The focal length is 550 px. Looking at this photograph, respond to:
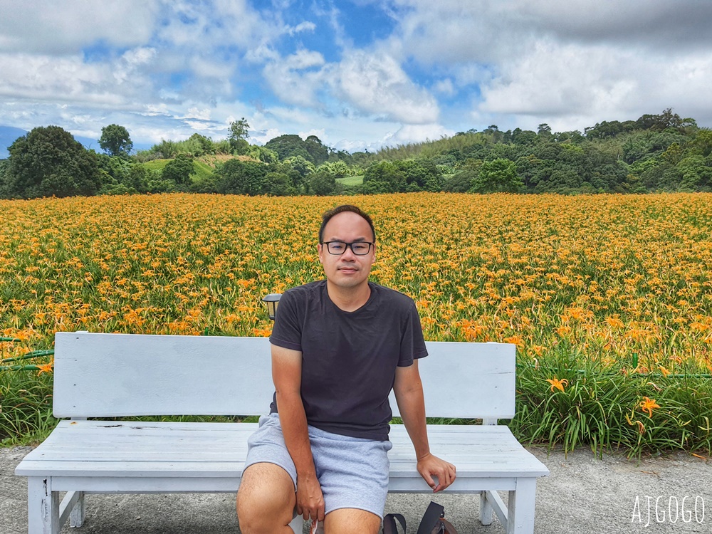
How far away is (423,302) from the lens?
10.6ft

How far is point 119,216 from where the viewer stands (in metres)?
4.95

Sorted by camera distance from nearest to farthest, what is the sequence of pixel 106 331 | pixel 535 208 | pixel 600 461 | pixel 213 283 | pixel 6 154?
pixel 600 461 → pixel 106 331 → pixel 213 283 → pixel 6 154 → pixel 535 208

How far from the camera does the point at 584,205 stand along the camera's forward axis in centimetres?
665

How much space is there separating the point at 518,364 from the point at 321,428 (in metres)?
1.33

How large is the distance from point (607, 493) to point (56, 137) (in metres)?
5.19

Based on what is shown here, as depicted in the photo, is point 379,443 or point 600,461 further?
point 600,461

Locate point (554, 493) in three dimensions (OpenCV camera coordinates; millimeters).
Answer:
(730, 835, 2025)

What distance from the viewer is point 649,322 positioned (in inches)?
135

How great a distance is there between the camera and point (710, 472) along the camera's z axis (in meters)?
2.18

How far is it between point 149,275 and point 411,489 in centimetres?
303

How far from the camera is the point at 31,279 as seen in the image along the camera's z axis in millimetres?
3855

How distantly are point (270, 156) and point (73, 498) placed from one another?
172 inches

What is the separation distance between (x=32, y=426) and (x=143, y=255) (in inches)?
82.2

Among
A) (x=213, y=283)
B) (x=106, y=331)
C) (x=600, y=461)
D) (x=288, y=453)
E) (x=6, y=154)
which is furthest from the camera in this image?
(x=6, y=154)

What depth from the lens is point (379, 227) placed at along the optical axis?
543 cm

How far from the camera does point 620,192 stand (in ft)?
22.7

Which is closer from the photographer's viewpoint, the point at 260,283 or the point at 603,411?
the point at 603,411

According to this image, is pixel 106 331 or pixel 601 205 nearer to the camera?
pixel 106 331

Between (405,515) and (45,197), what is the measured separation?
15.3 feet

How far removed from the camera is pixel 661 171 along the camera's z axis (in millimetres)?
6785

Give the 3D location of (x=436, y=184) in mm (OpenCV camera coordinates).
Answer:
(962, -997, 6609)

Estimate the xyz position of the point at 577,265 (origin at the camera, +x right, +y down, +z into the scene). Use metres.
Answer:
(1.85, -0.01, 4.61)
